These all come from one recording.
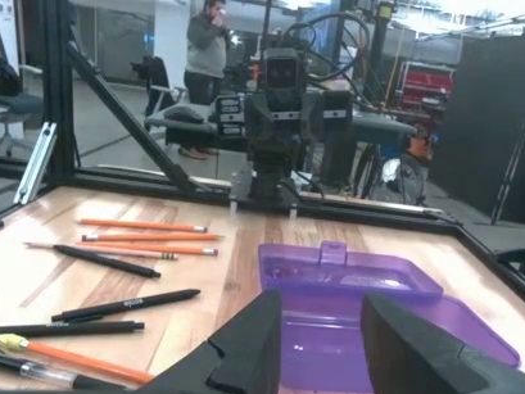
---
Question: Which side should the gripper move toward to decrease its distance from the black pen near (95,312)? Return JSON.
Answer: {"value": "left"}

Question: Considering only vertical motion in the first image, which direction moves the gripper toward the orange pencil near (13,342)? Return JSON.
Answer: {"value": "down"}

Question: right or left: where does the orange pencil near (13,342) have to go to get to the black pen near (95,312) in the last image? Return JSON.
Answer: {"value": "right"}

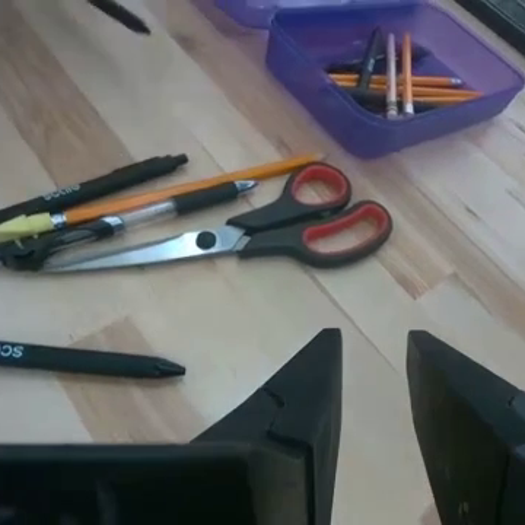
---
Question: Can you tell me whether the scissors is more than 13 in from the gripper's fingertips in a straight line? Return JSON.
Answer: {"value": false}

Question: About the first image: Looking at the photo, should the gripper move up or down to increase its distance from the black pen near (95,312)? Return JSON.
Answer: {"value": "up"}

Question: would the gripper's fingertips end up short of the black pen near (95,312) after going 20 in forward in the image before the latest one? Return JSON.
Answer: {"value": false}

